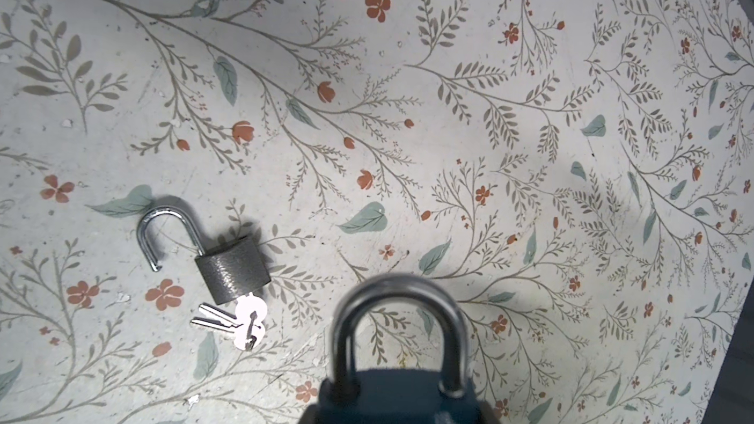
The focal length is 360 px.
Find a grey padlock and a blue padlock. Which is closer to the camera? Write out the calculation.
Grey padlock: at (234, 272), depth ≈ 19.9 cm
Blue padlock: at (399, 419), depth ≈ 7.7 cm
Depths: 7.7 < 19.9
Closer: blue padlock
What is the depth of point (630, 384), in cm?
40.1
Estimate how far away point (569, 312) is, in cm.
34.1
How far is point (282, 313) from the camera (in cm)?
22.7
